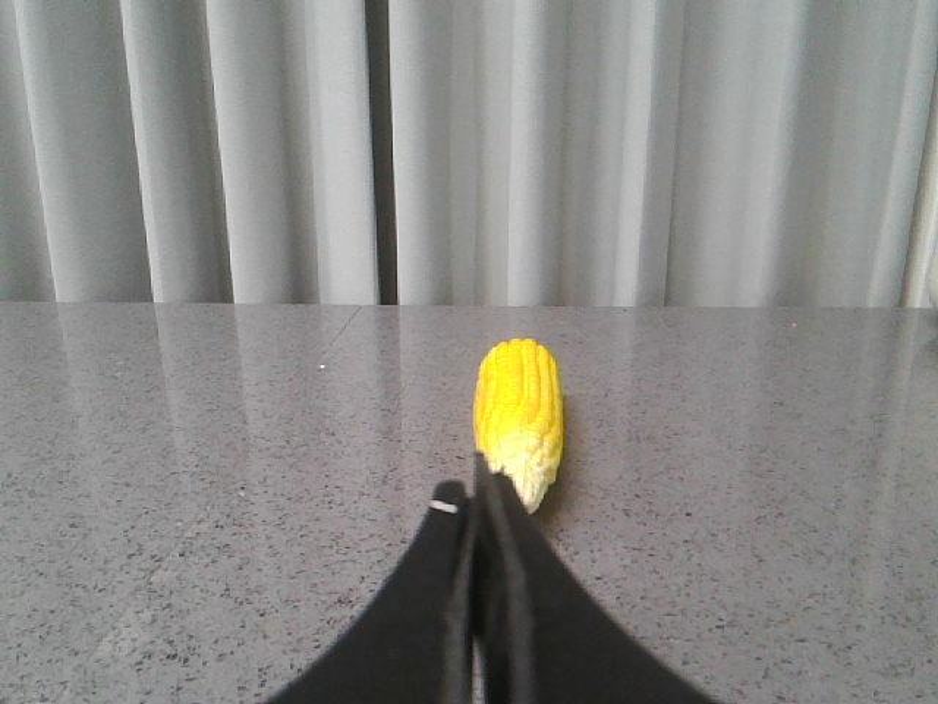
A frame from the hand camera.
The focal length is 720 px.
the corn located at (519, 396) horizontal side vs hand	right
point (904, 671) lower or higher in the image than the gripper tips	lower
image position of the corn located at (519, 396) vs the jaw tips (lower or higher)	higher
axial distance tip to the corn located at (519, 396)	24.6 centimetres
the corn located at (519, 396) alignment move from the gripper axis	right: 2.4 centimetres, down: 9.3 centimetres
